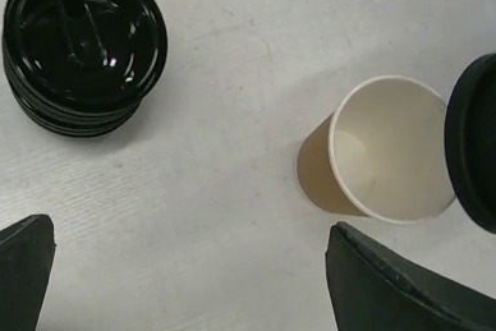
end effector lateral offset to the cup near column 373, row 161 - Right: 5 inches
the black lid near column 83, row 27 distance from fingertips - 7 inches
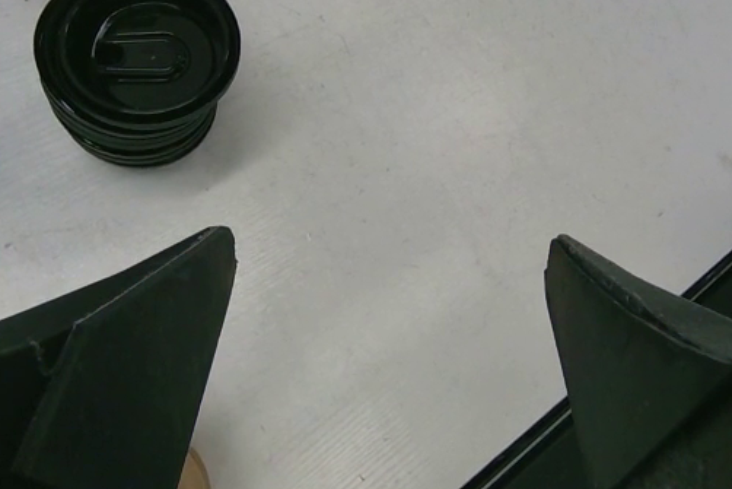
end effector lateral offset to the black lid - Left: 5 inches
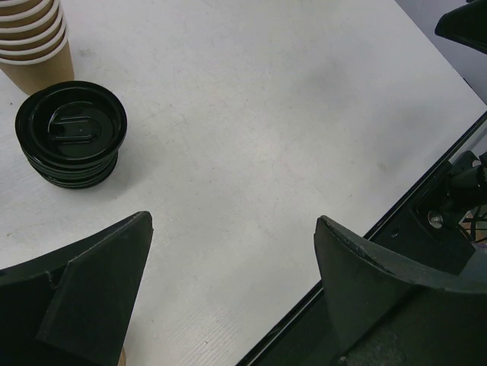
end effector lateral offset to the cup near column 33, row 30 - Left: 7 inches
